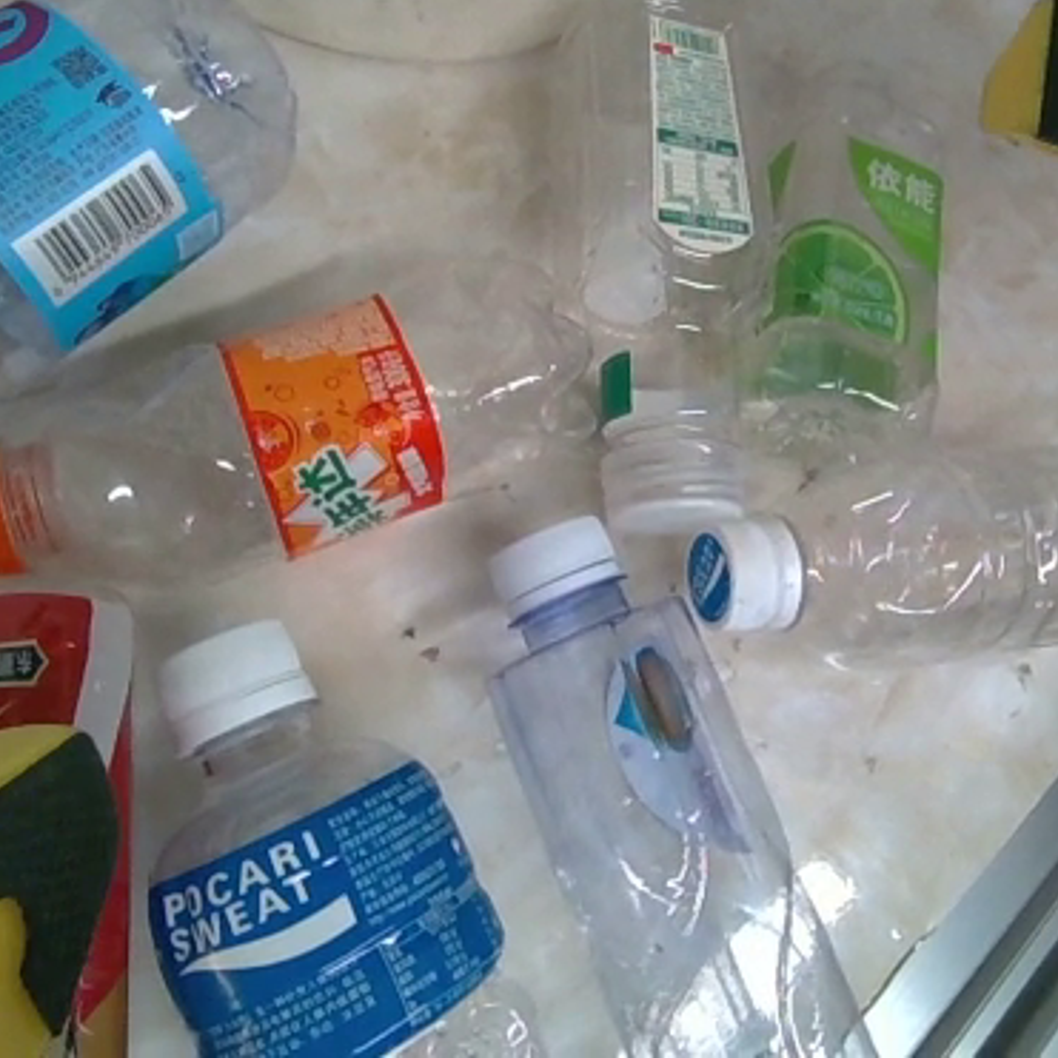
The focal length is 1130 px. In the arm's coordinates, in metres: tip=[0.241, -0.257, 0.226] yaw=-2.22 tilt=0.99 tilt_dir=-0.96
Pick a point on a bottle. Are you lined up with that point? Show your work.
Bottle: at (323, 922)
Where the gripper would land if lowered vertically: (333, 876)
Gap right in the picture ≈ 0.000 m
Gap up in the picture ≈ -0.009 m
Picture right, in the arm's axes = (cos(yaw), sin(yaw)) = (cos(-2.22), sin(-2.22)) = (-0.605, -0.797)
Picture up, in the arm's axes = (-sin(yaw), cos(yaw)) = (0.797, -0.605)
Move = gap right * picture right + gap up * picture up = 0.000 * (-0.605, -0.797) + (-0.009) * (0.797, -0.605) = (-0.007, 0.005) m
Goal = tip + move = (0.241, -0.257) + (-0.007, 0.005) = (0.234, -0.252) m
Length of the move = sqrt((-0.007)^2 + 0.005^2) = 0.009 m
Lined up (within 0.02 m)? 0.009 < 0.02, so yes
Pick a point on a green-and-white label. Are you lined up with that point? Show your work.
Green-and-white label: at (697, 146)
Where the gripper would land if lowered vertically: (333, 876)
Gap right in the picture ≈ 0.077 m
Gap up in the picture ≈ 0.198 m
Picture right, in the arm's axes = (cos(yaw), sin(yaw)) = (cos(-2.22), sin(-2.22)) = (-0.605, -0.797)
Picture up, in the arm's axes = (-sin(yaw), cos(yaw)) = (0.797, -0.605)
Move = gap right * picture right + gap up * picture up = 0.077 * (-0.605, -0.797) + 0.198 * (0.797, -0.605) = (0.111, -0.181) m
Goal = tip + move = (0.241, -0.257) + (0.111, -0.181) = (0.352, -0.438) m
Length of the move = sqrt(0.111^2 + (-0.181)^2) = 0.212 m
Lined up (within 0.02 m)? 0.212 >= 0.02, so no
